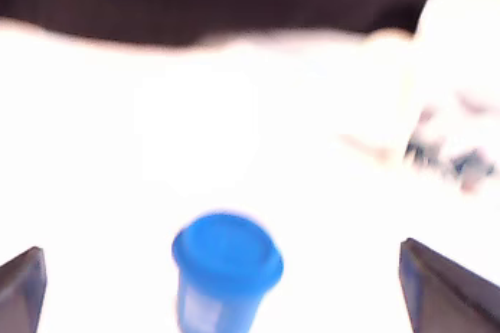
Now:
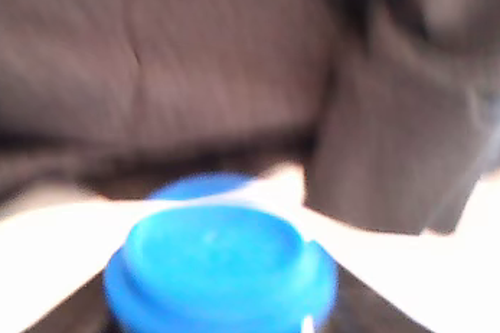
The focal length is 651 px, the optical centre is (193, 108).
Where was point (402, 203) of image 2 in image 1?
out of view
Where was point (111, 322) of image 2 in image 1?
on the gripper
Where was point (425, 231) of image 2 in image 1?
out of view
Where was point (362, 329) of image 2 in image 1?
on the gripper
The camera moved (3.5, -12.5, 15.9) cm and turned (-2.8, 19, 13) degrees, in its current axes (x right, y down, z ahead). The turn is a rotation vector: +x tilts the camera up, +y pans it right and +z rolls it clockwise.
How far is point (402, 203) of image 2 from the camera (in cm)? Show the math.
Same point in image 1: out of view, so can't triangulate
Depth ~ 29.6 cm
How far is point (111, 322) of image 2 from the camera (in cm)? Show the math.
Same point in image 1: it moves with the camera, so can't triangulate
Depth ~ 10.0 cm
